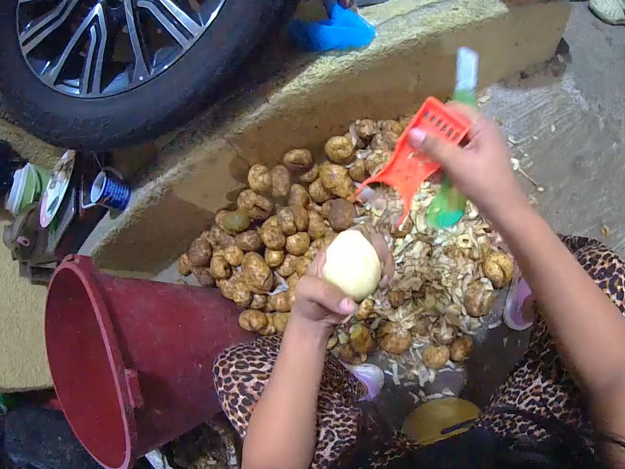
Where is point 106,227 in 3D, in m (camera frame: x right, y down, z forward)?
(-0.575, -0.023, 0.676)

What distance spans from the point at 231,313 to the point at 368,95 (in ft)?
2.15

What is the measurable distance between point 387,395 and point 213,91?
819 millimetres

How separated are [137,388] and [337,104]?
2.235 feet

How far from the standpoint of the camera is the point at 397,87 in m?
0.62

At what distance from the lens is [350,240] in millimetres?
256

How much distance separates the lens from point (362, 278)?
10.06 inches

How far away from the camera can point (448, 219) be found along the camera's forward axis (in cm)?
62.9

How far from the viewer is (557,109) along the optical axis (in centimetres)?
57.5

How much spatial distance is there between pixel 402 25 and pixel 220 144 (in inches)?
18.07

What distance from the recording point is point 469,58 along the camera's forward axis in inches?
8.85

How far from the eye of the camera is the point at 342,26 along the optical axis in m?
0.49

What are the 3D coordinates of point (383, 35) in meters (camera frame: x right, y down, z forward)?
(0.129, -0.411, 0.498)

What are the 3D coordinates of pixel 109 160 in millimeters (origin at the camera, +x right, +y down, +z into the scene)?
(-481, -170, 558)

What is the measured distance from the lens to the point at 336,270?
26.2cm

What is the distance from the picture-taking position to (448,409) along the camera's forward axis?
53.7 centimetres
